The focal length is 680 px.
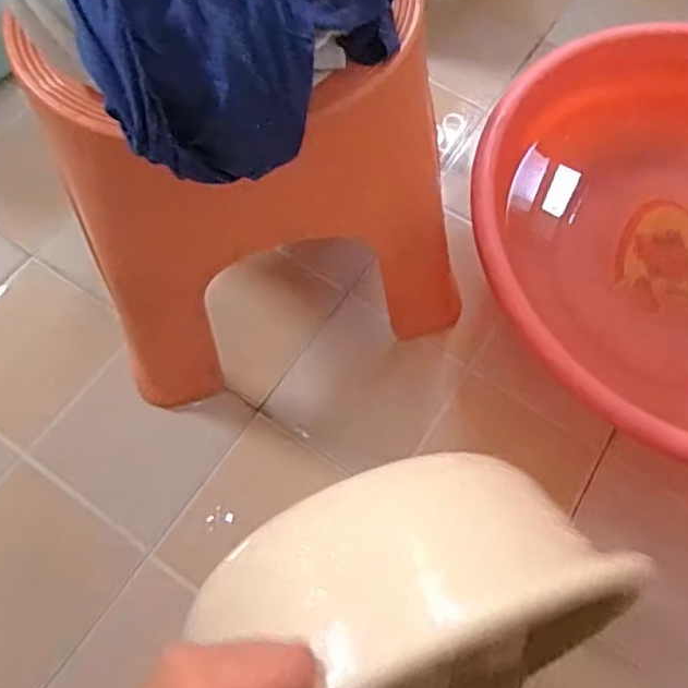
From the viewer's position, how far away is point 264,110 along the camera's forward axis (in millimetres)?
357

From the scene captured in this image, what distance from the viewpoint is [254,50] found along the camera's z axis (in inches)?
13.38

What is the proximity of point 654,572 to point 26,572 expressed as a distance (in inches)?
22.68

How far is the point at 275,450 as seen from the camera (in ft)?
2.210

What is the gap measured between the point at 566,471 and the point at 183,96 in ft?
1.622

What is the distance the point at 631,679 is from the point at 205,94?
574mm

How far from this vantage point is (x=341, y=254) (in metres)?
0.678

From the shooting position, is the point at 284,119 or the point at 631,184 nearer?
the point at 284,119

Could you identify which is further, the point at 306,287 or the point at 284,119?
the point at 306,287

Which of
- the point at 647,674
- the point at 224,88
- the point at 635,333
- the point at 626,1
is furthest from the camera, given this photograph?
the point at 626,1

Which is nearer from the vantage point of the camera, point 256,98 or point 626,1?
point 256,98

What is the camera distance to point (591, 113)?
68.6 centimetres

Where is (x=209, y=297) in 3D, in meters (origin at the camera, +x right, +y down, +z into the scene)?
(-0.103, -0.039, 0.548)

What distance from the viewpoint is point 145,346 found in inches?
24.02

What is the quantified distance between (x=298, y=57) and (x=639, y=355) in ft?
1.586

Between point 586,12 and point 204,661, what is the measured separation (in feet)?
2.914

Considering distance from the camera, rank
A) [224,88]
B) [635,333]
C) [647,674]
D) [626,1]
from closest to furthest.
[224,88] → [647,674] → [635,333] → [626,1]

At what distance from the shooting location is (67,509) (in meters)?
0.713

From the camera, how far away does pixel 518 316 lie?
0.564m

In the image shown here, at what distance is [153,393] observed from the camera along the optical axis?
647 mm

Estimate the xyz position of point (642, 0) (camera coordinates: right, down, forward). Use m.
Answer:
(0.423, -0.486, 0.876)

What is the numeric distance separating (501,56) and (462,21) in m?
0.073

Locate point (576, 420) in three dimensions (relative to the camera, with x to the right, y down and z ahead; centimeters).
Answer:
(23.0, 7.4, 66.7)
